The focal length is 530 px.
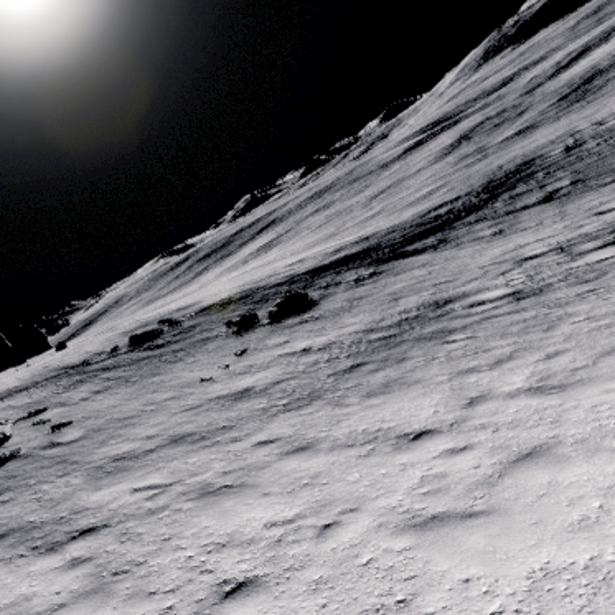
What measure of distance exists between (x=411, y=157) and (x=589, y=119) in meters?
38.4

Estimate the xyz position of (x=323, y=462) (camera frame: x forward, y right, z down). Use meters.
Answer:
(8.68, 0.27, 2.65)

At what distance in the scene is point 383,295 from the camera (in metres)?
23.1

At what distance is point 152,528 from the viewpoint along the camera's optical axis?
786 cm

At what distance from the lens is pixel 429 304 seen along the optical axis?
19.5 metres

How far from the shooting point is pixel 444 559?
5130mm

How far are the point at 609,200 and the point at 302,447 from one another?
2041cm

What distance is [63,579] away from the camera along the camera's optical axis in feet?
22.8

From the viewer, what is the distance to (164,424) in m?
14.1

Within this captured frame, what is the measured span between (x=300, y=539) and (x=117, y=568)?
2.75m

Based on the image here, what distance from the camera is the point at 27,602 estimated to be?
656 cm

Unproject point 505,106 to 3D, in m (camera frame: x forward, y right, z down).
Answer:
(74.20, 25.10, -25.04)

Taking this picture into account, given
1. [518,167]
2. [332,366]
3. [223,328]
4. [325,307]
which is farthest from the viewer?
[518,167]

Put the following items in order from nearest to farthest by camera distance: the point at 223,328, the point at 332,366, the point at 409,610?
1. the point at 409,610
2. the point at 332,366
3. the point at 223,328

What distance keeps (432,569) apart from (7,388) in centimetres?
2811

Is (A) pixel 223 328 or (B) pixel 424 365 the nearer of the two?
(B) pixel 424 365

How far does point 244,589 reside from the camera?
18.4 feet

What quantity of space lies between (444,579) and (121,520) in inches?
234

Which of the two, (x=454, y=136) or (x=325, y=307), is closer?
(x=325, y=307)

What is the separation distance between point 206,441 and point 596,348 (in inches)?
323

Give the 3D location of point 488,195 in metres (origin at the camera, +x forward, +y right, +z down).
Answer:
(34.43, 10.97, -6.54)

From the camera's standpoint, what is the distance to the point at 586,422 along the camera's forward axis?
24.1 feet

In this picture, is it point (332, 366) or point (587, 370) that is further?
point (332, 366)
